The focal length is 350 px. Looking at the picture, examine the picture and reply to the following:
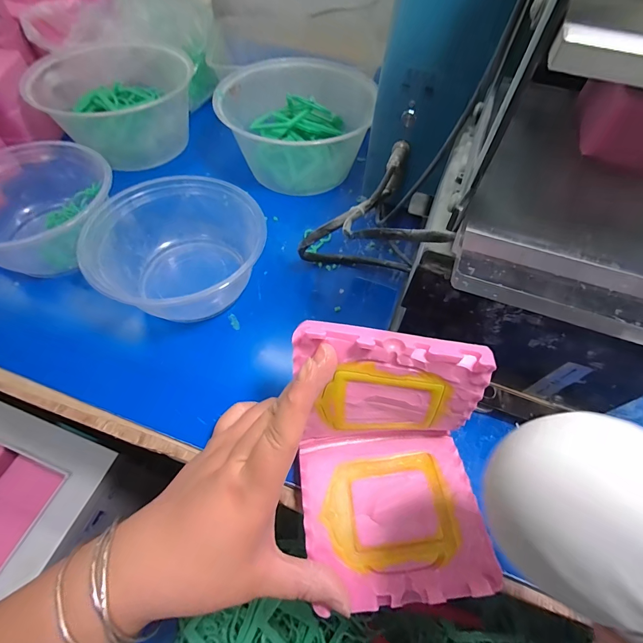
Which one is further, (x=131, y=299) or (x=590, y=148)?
(x=131, y=299)

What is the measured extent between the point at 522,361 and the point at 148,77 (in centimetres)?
51.4

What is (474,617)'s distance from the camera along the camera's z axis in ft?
0.968

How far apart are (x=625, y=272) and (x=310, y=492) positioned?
19.0 centimetres

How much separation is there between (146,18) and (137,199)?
291 mm

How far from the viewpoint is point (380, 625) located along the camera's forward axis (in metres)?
0.287

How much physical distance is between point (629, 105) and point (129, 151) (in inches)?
16.84

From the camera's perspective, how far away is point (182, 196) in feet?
1.014

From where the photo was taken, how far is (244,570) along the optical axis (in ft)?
0.577

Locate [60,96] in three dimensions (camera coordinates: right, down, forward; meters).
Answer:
(-0.298, -0.258, 0.399)

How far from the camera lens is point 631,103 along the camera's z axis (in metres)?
0.147

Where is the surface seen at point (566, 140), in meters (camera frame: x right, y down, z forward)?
(0.128, -0.095, 0.182)

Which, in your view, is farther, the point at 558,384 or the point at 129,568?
the point at 558,384

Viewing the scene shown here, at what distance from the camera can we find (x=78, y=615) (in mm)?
170

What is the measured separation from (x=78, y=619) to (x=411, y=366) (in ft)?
0.671

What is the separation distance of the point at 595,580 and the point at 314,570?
0.454 ft

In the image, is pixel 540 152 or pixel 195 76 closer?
pixel 540 152

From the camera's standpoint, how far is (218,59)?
42.7 cm

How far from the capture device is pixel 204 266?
33.2 centimetres

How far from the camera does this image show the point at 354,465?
0.222 meters

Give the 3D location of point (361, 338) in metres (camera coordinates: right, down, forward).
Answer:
(0.020, 0.008, 0.177)

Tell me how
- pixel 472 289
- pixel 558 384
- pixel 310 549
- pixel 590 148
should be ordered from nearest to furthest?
pixel 472 289 < pixel 590 148 < pixel 310 549 < pixel 558 384

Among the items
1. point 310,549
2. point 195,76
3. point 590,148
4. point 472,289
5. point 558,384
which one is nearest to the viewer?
point 472,289
